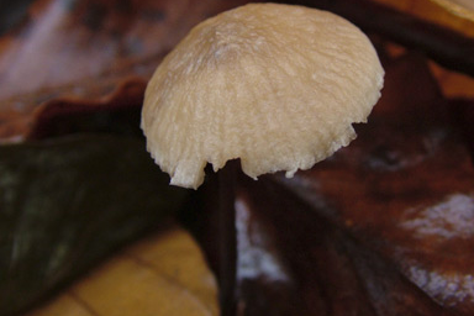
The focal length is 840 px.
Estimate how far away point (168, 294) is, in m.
0.09
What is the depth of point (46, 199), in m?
0.09
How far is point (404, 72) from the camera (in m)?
0.09
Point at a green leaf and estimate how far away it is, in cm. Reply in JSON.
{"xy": [32, 221], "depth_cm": 8.7}
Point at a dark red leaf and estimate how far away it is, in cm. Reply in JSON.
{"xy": [367, 243], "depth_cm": 8.4}
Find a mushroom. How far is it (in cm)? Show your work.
Position in the image: (257, 103)
Edge pixels: (170, 182), (351, 24)
Size in the image = √((351 - 170)² + (182 - 24)²) = 240 px
Physical size ≈ 2.1 cm
Distance = focal length × physical size / size in the image = 840 × 2.1 / 240 = 7.3 cm
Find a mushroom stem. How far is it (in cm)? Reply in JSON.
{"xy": [227, 241], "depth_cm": 8.6}
